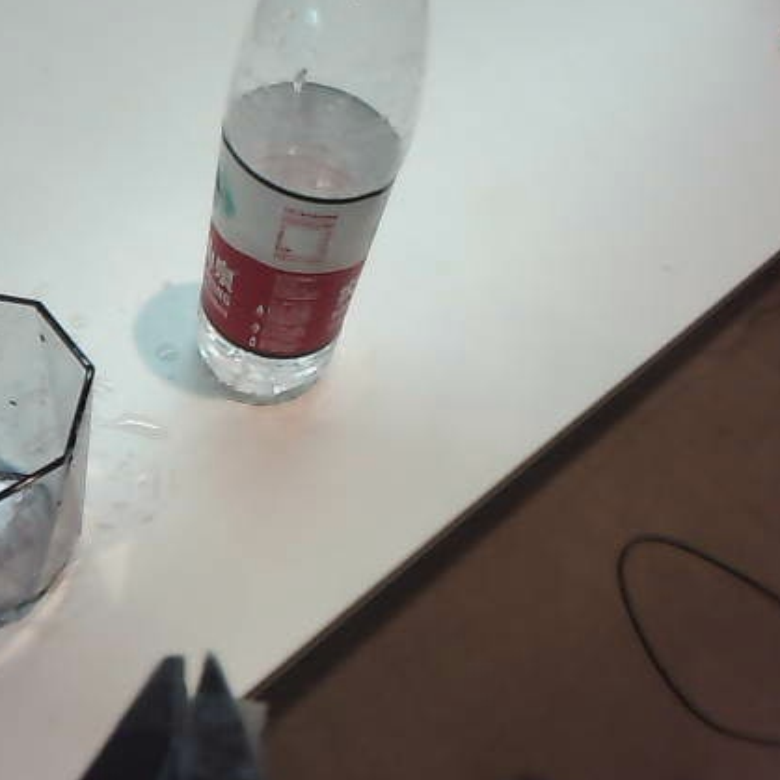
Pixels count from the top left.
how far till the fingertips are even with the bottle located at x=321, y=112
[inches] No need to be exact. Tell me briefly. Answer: The axial distance from the jaws to the bottle located at x=321, y=112 is 8 in.
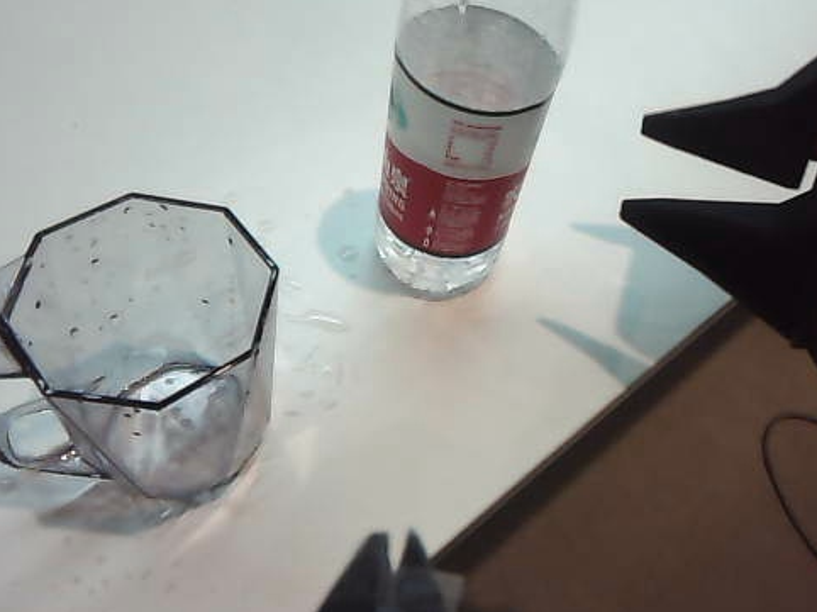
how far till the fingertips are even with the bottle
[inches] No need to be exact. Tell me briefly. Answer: The axial distance from the jaws to the bottle is 8 in.
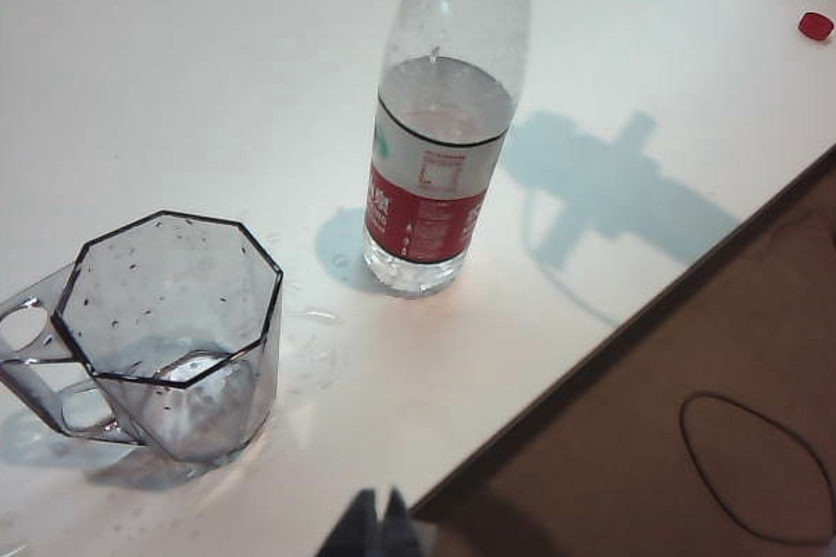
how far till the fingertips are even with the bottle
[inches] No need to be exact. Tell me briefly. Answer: The axial distance from the jaws to the bottle is 8 in.
